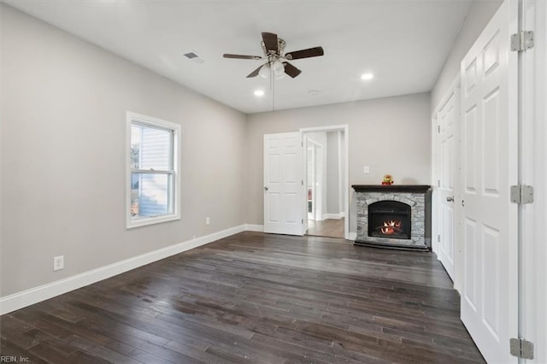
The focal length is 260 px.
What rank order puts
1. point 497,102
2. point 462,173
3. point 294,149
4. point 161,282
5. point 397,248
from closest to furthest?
point 497,102
point 462,173
point 161,282
point 397,248
point 294,149

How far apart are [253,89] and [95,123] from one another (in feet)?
7.95

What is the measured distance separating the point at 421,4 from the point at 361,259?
3.12 meters

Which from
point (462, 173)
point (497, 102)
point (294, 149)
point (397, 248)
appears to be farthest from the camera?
point (294, 149)

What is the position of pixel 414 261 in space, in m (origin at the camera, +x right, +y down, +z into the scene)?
(2.03, 1.14, 3.72)

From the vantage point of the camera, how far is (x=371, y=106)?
4980mm

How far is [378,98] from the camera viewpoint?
4926 millimetres

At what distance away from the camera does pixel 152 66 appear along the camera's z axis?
3.55 m

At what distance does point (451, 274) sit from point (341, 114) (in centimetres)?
336

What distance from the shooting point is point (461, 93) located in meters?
2.13

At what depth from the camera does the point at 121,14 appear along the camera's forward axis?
8.03 feet

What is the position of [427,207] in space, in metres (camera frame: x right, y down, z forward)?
(2.66, 0.43, 4.45)

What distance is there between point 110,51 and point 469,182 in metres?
3.99

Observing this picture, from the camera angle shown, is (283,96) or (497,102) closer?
(497,102)

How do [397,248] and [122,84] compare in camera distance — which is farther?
[397,248]

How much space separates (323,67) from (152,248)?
3.54 m

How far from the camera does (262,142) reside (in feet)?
19.4

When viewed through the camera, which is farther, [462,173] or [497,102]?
[462,173]

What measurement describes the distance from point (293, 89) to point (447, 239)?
126 inches

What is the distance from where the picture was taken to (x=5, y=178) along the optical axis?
7.46 ft

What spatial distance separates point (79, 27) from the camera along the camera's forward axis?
266cm

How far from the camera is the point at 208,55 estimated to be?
3.27m

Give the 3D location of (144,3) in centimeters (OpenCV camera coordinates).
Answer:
(-116, -159, 231)
